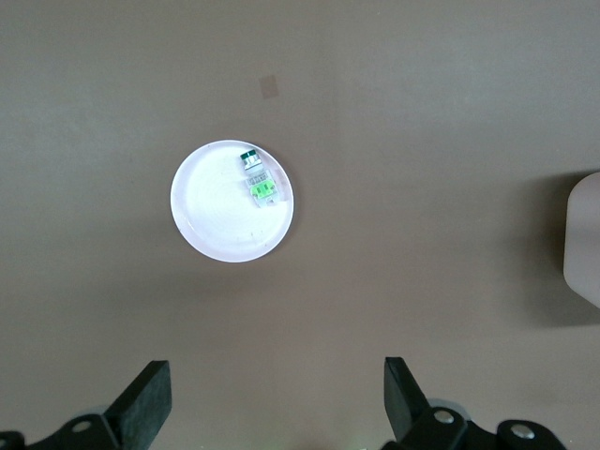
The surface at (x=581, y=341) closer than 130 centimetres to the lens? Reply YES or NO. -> YES.
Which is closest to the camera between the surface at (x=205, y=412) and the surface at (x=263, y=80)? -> The surface at (x=263, y=80).
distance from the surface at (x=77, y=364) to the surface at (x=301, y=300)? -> 40.9 centimetres.
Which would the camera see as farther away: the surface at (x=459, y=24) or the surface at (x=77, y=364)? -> The surface at (x=77, y=364).
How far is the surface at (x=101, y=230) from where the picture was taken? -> 57.4 centimetres.
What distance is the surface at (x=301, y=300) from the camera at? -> 59.9 centimetres.
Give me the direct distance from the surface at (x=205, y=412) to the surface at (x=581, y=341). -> 66.7 centimetres.
